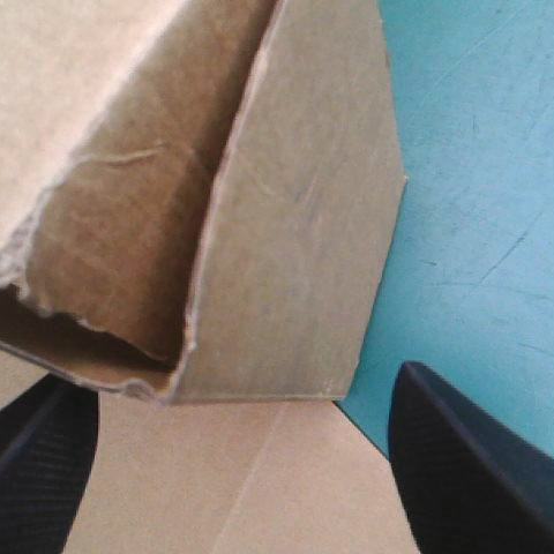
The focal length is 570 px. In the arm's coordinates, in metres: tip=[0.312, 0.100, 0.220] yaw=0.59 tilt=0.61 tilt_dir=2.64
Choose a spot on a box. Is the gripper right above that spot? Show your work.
Box: at (281, 478)
Going straight down, the gripper lands at: (337, 375)
Offset right in the picture ≈ -0.026 m
Offset up in the picture ≈ -0.046 m
Picture right, in the arm's axes = (cos(yaw), sin(yaw)) = (cos(0.59), sin(0.59)) = (0.831, 0.556)
Picture up, in the arm's axes = (-sin(yaw), cos(yaw)) = (-0.556, 0.831)
Move = offset right × picture right + offset up × picture up = -0.026 × (0.831, 0.556) + (-0.046) × (-0.556, 0.831) = (0.004, -0.053) m
Target = tip + move = (0.312, 0.100) + (0.004, -0.053) = (0.316, 0.047) m
Distance to move = √(0.004² + (-0.053)²) = 0.053 m
Lined up (within 0.02 m)? 0.053 ≥ 0.02, so no
